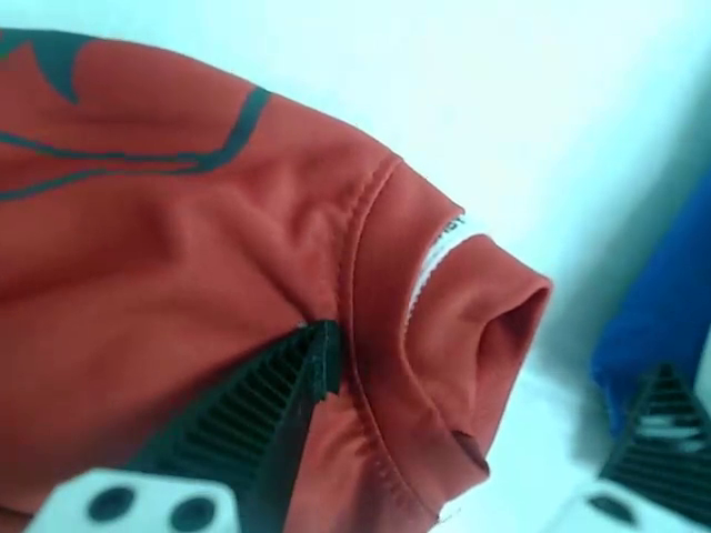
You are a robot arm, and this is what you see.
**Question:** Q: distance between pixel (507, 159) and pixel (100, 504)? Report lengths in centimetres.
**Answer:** The distance is about 12.0 cm.

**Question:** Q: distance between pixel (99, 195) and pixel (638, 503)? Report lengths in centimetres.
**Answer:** The distance is about 12.2 cm.

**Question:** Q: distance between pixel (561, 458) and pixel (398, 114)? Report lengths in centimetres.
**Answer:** The distance is about 10.6 cm.

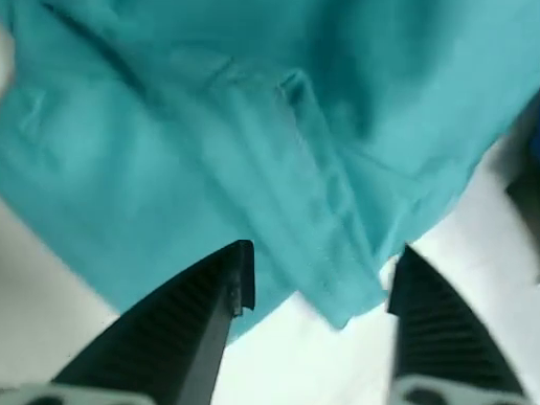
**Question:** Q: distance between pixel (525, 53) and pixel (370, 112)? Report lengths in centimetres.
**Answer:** The distance is about 6.1 cm.

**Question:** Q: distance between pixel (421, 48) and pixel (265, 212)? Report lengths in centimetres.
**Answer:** The distance is about 8.2 cm.

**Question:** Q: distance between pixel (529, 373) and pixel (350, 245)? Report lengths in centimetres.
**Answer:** The distance is about 11.1 cm.

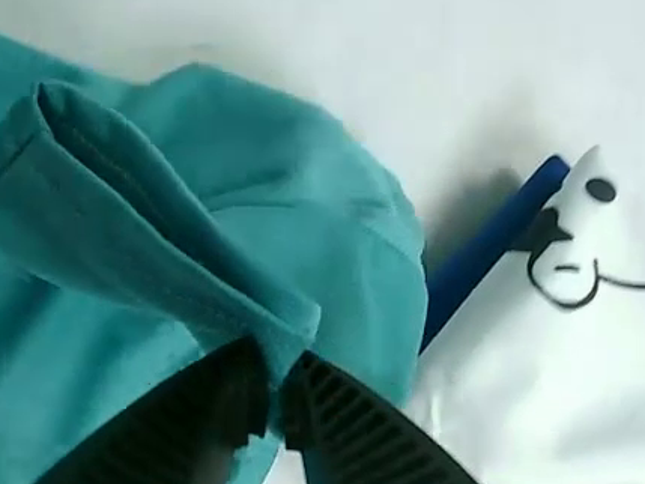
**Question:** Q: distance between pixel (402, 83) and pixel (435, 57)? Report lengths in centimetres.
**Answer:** The distance is about 1.7 cm.

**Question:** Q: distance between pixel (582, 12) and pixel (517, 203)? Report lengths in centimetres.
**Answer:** The distance is about 9.2 cm.

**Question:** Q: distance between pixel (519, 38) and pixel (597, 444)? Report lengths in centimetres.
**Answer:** The distance is about 16.3 cm.

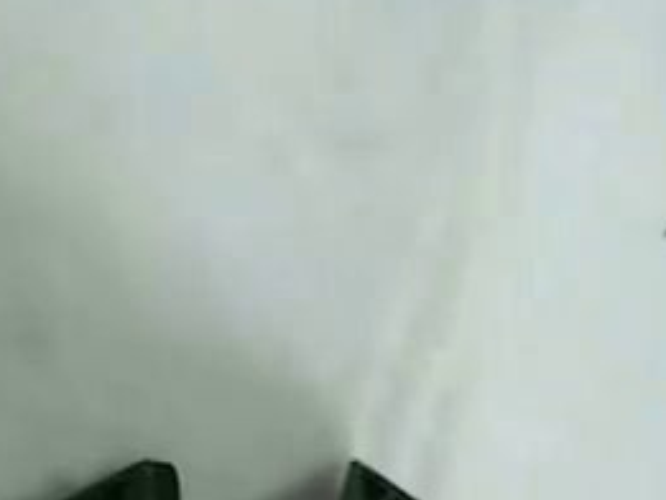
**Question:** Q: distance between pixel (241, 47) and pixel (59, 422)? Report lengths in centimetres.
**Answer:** The distance is about 4.2 cm.

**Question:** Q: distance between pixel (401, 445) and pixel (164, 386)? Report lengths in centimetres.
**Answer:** The distance is about 2.8 cm.

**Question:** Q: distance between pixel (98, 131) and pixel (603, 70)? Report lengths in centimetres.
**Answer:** The distance is about 5.2 cm.

